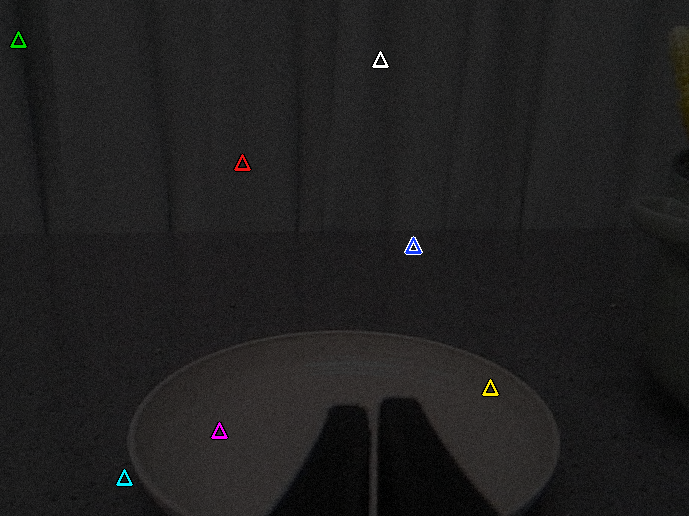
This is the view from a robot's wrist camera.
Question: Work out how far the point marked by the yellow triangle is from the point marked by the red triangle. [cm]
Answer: 43.5 centimeters

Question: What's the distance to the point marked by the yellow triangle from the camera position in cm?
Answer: 40.1 centimeters

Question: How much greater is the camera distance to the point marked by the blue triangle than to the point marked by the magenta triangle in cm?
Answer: 36.6 centimeters

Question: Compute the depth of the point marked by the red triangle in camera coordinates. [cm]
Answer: 76.0 centimeters

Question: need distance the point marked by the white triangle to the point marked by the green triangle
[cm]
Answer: 33.8 centimeters

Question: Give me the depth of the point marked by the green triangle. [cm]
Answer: 71.0 centimeters

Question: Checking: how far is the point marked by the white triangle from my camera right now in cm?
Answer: 74.4 centimeters

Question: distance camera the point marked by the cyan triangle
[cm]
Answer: 35.8 centimeters

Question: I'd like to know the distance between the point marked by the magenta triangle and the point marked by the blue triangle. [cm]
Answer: 40.1 centimeters

